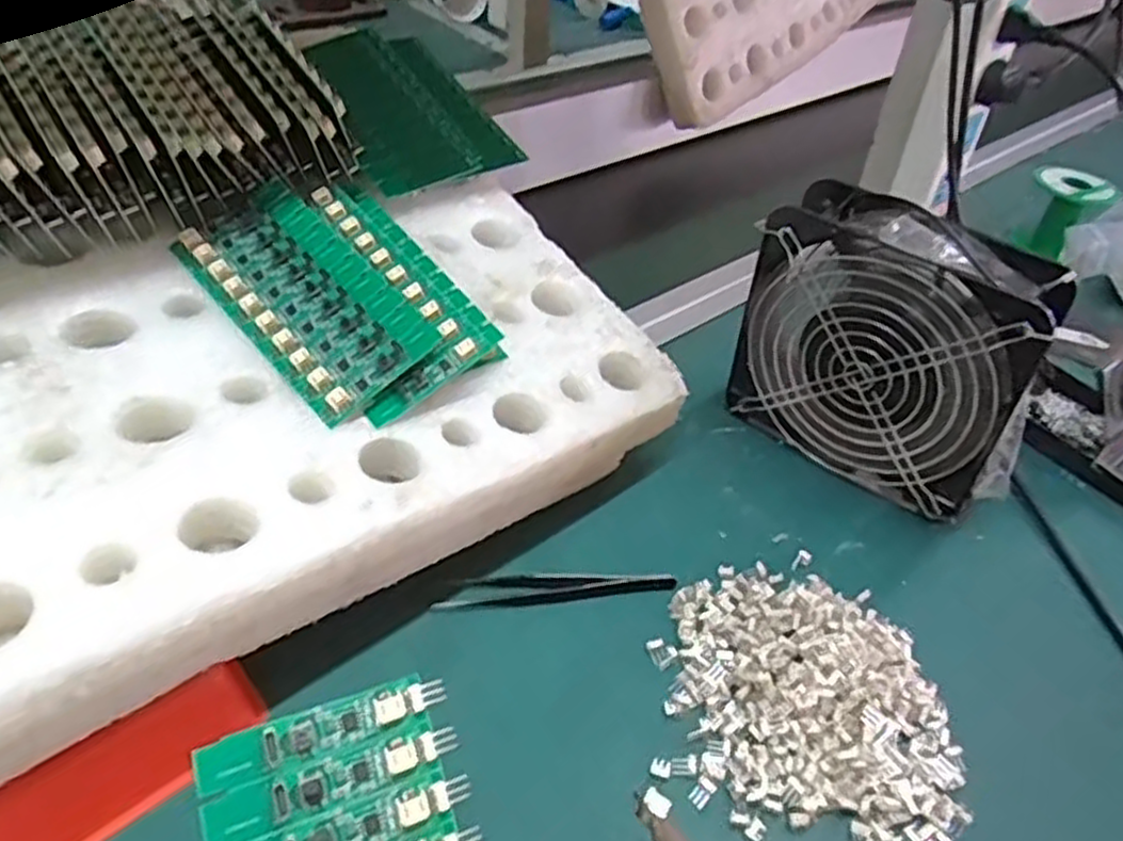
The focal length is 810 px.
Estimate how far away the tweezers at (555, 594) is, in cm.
39.8
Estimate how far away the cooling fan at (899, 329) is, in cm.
45.4
